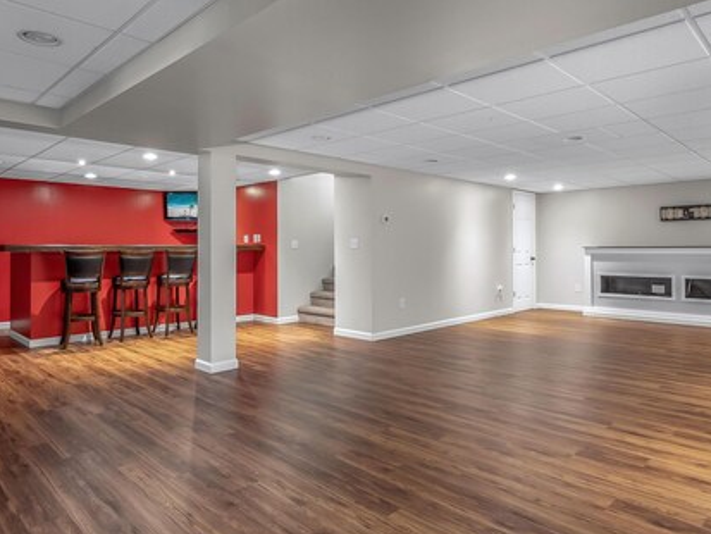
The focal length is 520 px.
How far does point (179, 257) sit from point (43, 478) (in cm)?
437

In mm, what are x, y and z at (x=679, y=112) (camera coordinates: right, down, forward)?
(2525, -1207, 4117)

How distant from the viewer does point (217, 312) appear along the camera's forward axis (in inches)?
198

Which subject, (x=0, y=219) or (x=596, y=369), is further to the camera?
(x=0, y=219)

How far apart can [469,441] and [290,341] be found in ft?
12.4

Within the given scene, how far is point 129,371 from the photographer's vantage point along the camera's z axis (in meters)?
5.04

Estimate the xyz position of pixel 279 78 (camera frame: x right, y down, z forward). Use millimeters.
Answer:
(-429, -1061, 2889)

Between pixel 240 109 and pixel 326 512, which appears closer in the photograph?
pixel 326 512

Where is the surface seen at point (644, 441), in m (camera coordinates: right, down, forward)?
(1.77, 1.07, 3.26)

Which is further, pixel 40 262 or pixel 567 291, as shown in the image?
pixel 567 291

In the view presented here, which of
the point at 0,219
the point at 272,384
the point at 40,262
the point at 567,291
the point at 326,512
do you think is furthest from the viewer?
the point at 567,291

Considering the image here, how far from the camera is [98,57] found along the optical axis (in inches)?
117

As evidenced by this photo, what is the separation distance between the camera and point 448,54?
2.58 m

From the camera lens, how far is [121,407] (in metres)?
3.92

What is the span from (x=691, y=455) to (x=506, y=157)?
376cm

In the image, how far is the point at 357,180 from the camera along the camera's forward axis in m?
6.85

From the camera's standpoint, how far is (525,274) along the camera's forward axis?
9971 mm

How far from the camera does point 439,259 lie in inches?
306

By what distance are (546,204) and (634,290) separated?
2280mm

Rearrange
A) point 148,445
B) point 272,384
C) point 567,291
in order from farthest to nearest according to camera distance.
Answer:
1. point 567,291
2. point 272,384
3. point 148,445

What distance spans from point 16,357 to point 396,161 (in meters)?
4.88

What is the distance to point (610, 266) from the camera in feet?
29.6

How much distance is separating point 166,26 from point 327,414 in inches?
106
